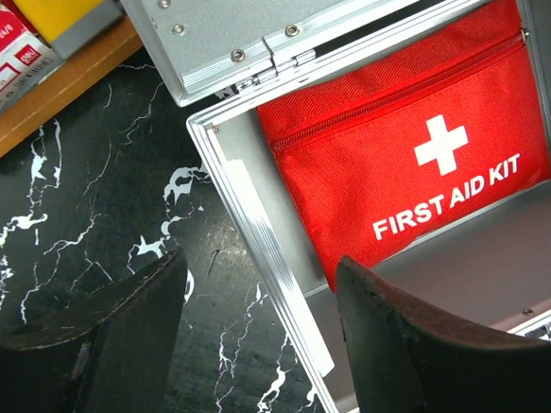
How far should the hand move laterally to line up with the case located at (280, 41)? A rough figure will do.
Right: 7 mm.
